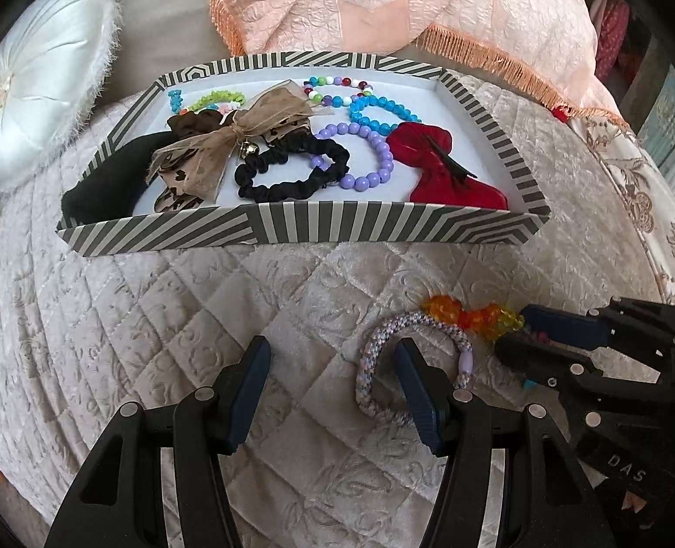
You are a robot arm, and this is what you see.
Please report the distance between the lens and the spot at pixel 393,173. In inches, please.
about 7.0 in
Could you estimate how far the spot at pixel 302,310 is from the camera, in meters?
about 0.132 m
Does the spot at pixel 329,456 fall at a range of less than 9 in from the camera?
yep
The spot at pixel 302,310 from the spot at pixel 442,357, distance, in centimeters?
about 7.4 cm
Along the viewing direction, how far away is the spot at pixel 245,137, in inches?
about 6.3 in
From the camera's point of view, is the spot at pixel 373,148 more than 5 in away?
yep
